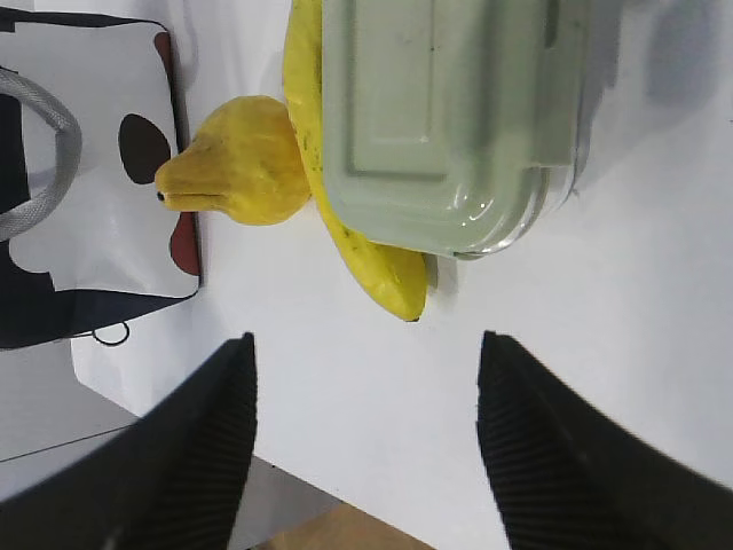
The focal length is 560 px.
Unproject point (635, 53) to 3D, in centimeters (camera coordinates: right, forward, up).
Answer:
(8.9, 18.9, 6.7)

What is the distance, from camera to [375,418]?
0.320m

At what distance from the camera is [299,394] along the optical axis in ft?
1.246

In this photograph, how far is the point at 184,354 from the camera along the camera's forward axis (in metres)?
0.524

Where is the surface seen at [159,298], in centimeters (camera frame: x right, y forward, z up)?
(-17.1, 46.1, -3.6)

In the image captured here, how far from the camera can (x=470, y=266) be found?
10.00 inches

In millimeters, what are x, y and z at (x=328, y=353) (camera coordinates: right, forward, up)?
(-25, 348, -62)

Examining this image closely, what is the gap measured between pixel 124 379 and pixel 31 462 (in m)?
0.712

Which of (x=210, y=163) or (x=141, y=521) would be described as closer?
(x=141, y=521)

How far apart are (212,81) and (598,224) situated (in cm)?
32.3

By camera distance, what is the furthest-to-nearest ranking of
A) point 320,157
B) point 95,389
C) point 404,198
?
point 95,389
point 320,157
point 404,198

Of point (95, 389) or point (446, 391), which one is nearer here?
point (446, 391)

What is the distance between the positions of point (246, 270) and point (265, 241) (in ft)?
0.124

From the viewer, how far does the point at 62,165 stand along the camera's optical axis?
0.358 m

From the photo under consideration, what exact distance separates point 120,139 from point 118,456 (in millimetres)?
399

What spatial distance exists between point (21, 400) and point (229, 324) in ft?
3.159

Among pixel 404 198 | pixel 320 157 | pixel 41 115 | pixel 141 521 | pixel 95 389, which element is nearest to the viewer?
pixel 141 521

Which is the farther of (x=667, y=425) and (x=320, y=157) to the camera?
(x=320, y=157)

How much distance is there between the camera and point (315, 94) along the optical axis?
0.890 ft

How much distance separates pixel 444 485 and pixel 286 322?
152mm

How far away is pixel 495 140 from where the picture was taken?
0.553 ft

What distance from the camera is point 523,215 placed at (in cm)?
17.2

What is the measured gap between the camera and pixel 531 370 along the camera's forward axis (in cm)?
9.9
